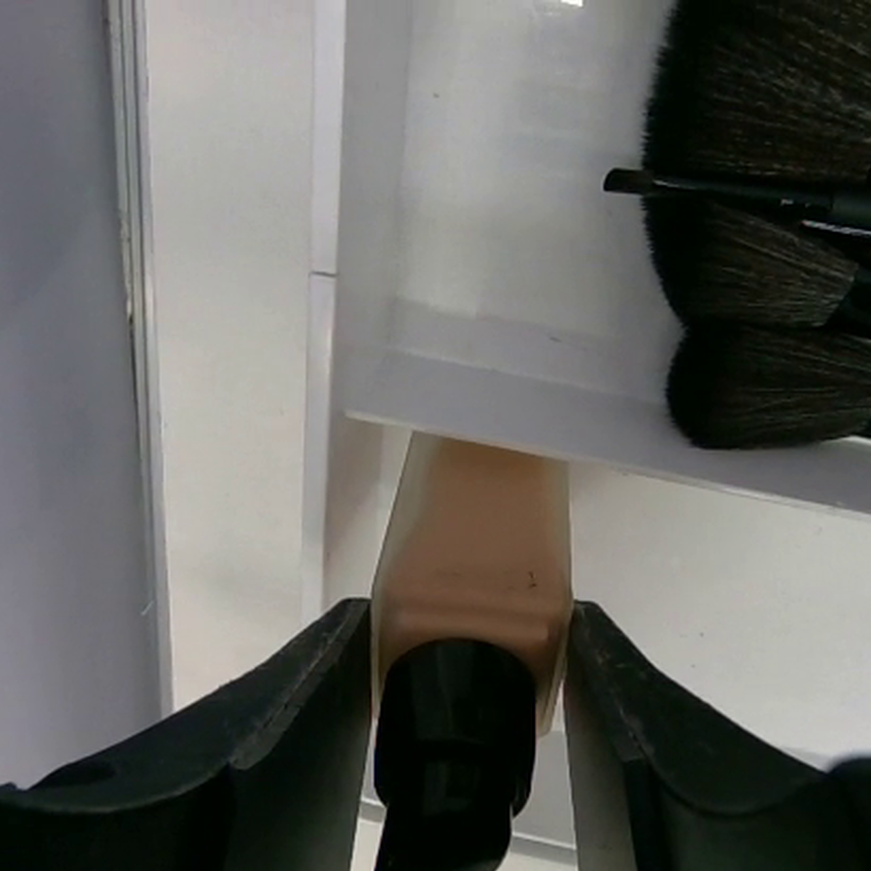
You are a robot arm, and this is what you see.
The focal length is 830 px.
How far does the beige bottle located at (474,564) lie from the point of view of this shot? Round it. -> 5 inches
